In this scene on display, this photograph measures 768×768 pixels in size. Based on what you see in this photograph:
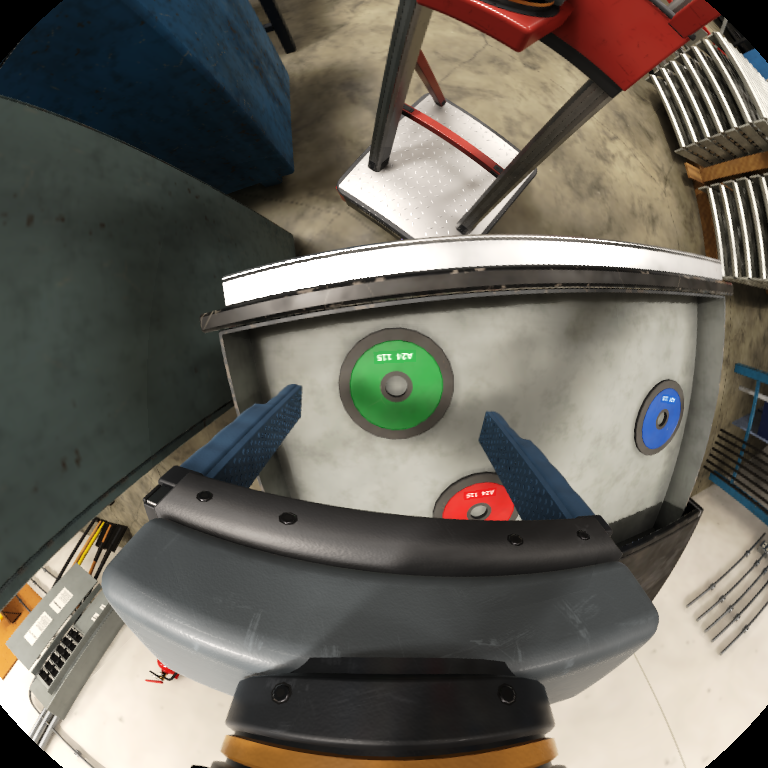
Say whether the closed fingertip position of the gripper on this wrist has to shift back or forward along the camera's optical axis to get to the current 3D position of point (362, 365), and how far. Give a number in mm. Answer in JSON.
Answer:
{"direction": "forward", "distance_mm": 82}

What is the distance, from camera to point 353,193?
0.90 metres

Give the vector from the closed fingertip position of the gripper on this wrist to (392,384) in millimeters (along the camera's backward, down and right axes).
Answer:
(-93, -21, 2)

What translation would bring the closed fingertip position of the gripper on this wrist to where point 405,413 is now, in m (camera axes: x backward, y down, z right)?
(-0.094, 0.008, 0.015)

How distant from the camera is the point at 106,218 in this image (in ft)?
0.81

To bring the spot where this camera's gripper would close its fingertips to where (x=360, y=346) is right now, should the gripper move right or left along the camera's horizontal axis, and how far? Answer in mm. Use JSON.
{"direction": "left", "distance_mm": 29}

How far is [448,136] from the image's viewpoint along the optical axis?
613 mm

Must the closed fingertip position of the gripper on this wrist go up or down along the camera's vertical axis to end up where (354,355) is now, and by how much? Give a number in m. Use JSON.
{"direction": "up", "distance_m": 0.048}

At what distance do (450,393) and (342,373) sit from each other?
0.355 feet

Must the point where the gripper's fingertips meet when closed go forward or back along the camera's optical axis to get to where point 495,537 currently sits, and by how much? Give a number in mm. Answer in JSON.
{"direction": "back", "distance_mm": 139}

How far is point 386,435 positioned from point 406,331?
10.8 cm

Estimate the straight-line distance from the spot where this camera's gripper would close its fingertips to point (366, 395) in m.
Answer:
0.09

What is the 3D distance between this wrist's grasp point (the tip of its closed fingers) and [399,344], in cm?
9.6

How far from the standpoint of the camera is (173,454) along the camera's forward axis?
4.683 feet

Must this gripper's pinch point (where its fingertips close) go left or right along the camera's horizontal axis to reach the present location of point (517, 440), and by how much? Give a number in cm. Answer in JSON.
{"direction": "right", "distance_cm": 6.9}

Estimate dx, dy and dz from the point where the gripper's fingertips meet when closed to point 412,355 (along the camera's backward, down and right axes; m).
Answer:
(-0.077, -0.048, 0.021)

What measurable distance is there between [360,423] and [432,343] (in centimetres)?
10.8

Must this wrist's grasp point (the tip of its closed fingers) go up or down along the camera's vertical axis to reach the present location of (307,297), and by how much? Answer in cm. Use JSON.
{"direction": "up", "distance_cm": 8.7}

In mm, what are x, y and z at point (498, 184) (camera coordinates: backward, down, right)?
(-609, -504, 289)

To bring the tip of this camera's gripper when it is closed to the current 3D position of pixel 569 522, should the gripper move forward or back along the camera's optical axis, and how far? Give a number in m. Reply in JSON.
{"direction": "back", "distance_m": 0.134}
